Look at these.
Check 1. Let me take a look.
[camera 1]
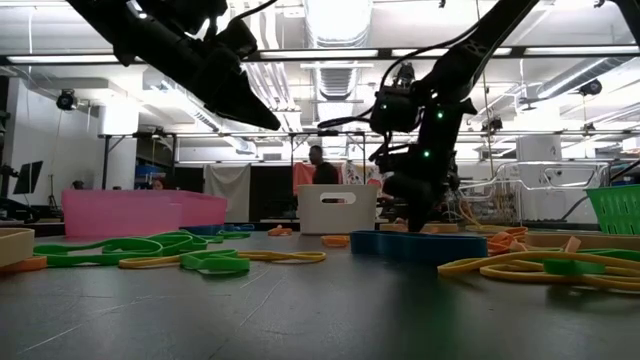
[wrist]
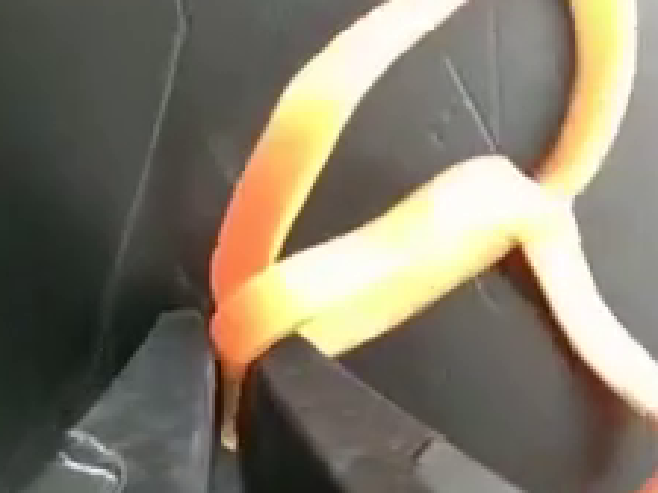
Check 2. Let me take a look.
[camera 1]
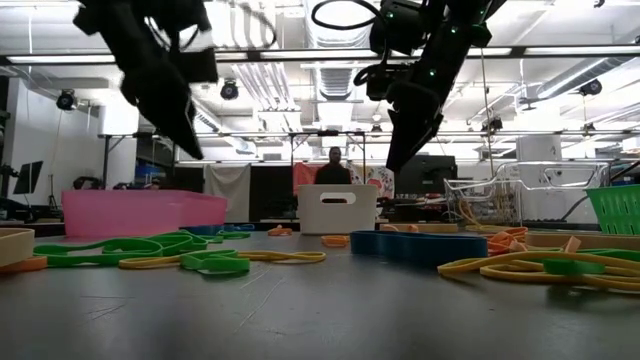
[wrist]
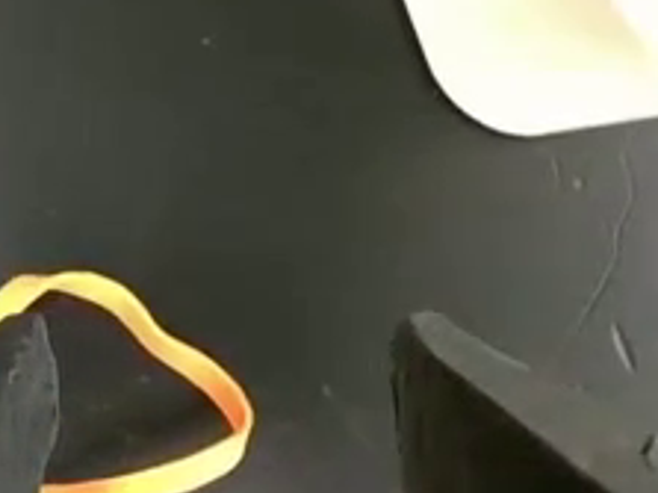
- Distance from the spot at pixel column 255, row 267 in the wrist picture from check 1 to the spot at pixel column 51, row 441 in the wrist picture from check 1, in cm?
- Measured in 3D, the distance from the spot at pixel column 51, row 441 in the wrist picture from check 1 to the spot at pixel column 255, row 267 in the wrist picture from check 1 is 3.1 centimetres.
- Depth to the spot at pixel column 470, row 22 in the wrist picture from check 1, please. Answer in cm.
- The spot at pixel column 470, row 22 in the wrist picture from check 1 lies at roughly 12.5 centimetres from the camera.
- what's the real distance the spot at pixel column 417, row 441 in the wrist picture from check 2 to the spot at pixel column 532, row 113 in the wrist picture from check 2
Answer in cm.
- The straight-line distance between the spot at pixel column 417, row 441 in the wrist picture from check 2 and the spot at pixel column 532, row 113 in the wrist picture from check 2 is 12.2 centimetres.
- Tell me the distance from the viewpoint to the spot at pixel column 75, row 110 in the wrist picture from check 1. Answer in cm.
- The depth at the spot at pixel column 75, row 110 in the wrist picture from check 1 is 10.6 centimetres.
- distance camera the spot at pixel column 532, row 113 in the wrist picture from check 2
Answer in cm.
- The distance from the camera to the spot at pixel column 532, row 113 in the wrist picture from check 2 is 20.9 centimetres.
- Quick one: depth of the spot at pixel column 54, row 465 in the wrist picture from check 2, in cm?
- The spot at pixel column 54, row 465 in the wrist picture from check 2 has a depth from the camera of 19.5 centimetres.
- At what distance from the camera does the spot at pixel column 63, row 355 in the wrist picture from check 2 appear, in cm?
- The spot at pixel column 63, row 355 in the wrist picture from check 2 is at a depth of 19.7 centimetres.
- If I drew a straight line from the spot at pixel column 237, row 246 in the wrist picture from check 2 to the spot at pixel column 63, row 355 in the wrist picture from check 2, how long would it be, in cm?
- A straight line from the spot at pixel column 237, row 246 in the wrist picture from check 2 to the spot at pixel column 63, row 355 in the wrist picture from check 2 would be 4.4 centimetres long.
